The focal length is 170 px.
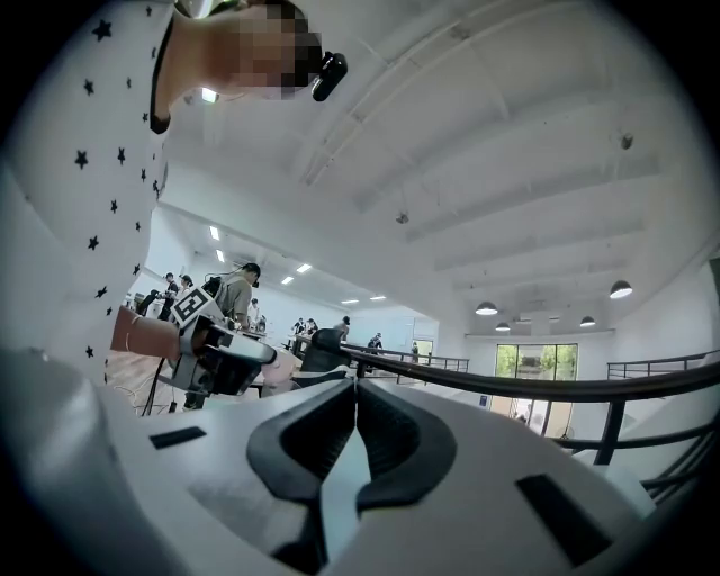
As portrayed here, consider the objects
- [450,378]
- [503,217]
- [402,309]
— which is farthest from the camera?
[402,309]

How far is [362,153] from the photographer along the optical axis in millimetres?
2078

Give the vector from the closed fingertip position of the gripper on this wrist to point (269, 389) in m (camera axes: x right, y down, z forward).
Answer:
(-0.624, 0.632, 0.917)

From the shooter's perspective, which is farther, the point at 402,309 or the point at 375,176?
the point at 402,309

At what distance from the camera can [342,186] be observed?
272.9 centimetres

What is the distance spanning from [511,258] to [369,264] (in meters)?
3.558

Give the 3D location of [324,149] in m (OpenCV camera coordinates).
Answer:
(-0.451, -1.877, 1.814)

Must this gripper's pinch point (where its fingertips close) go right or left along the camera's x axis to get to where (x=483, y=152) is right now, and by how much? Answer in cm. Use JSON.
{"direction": "right", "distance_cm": 172.4}

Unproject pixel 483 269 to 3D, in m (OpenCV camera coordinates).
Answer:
(3.424, -0.642, 4.077)

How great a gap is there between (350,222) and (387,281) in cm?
148.5

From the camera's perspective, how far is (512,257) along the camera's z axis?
3282 mm

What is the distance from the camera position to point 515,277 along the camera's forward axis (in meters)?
3.731

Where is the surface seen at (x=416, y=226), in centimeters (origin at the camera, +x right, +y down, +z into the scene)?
(128.3, -146.9, 354.1)

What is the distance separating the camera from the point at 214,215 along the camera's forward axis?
1761 millimetres

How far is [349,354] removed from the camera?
1.106m

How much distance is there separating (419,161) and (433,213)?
120.5cm

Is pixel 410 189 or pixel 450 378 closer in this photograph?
pixel 450 378

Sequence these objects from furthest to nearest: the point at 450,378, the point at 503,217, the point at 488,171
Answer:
1. the point at 503,217
2. the point at 488,171
3. the point at 450,378

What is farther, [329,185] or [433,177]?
[329,185]

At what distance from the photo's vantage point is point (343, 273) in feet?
9.834

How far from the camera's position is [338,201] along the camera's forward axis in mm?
2905

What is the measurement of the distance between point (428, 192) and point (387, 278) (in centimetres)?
188.5

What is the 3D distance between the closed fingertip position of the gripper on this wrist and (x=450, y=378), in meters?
0.823

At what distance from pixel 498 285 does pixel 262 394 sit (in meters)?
5.806

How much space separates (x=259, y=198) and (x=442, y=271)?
4.877m

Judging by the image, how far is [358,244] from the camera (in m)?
3.201

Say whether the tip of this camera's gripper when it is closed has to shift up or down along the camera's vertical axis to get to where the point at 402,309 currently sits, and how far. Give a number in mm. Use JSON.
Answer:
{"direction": "down", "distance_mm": 519}
